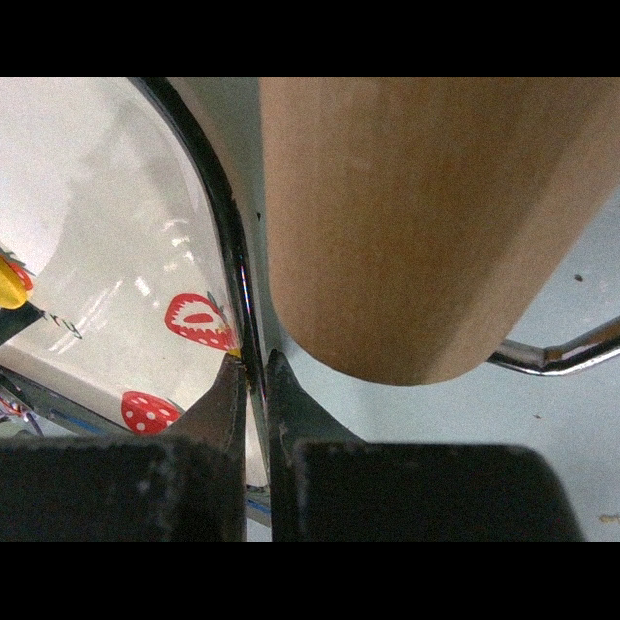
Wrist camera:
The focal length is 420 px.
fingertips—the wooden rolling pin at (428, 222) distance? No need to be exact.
5 inches
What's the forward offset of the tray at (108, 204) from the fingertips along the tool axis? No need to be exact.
1 inch
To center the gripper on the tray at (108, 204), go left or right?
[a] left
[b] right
[a] left
